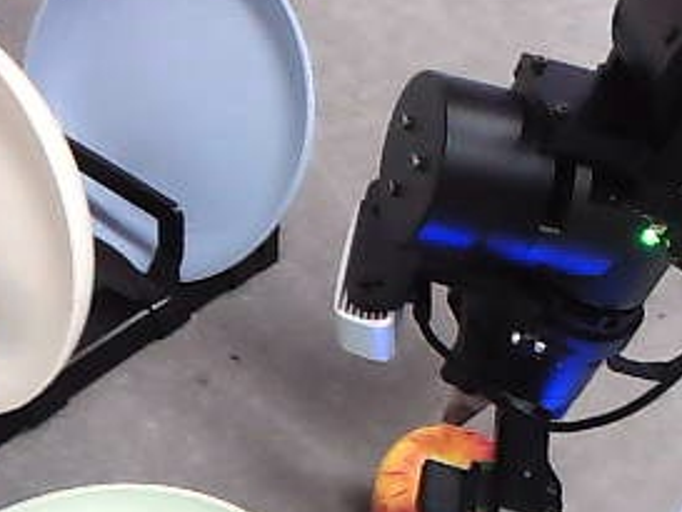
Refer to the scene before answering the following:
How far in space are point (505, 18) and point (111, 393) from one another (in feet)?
1.65

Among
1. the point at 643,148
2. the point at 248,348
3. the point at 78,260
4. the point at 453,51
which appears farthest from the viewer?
the point at 453,51

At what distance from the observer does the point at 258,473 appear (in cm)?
60.1

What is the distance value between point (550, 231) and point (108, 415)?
0.32 m

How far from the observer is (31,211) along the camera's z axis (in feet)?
1.82

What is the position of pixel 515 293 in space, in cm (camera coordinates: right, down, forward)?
(6.6, 1.4, 42.8)

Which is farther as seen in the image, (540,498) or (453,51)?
(453,51)

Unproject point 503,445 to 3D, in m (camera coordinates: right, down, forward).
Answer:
(0.068, 0.080, 0.472)

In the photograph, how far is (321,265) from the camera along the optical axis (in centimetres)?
72.2

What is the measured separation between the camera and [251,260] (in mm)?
704

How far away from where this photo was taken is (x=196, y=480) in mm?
595

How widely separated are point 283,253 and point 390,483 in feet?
0.77

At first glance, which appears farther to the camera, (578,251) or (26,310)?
(26,310)

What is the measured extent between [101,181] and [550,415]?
1.020ft

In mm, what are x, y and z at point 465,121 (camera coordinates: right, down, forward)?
(41, -45, 379)

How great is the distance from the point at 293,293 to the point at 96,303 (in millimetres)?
114

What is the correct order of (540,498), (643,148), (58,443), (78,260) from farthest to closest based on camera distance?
(58,443) > (78,260) > (540,498) > (643,148)

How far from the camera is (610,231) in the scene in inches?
15.51

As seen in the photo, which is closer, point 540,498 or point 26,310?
point 540,498

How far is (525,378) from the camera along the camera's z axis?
0.46 m

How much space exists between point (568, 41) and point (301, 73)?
395 millimetres

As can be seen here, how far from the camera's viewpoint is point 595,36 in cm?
95.7

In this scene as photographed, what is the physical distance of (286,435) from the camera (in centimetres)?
62.1
